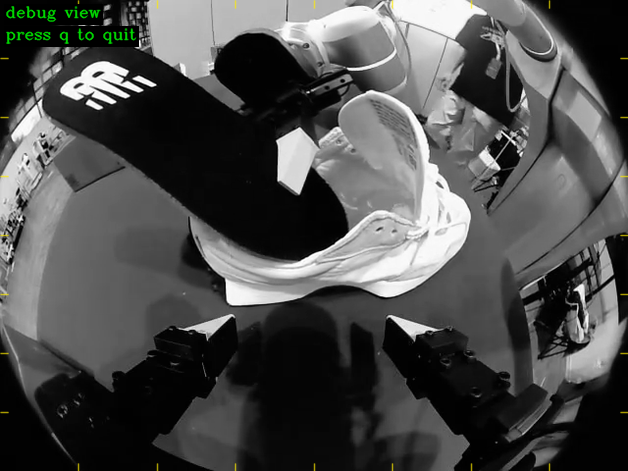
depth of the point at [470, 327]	179 millimetres
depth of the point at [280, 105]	151 millimetres
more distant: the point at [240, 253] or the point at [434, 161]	The point at [434, 161]
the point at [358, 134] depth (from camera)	126 millimetres
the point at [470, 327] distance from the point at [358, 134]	243 millimetres
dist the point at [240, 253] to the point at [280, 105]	130 millimetres
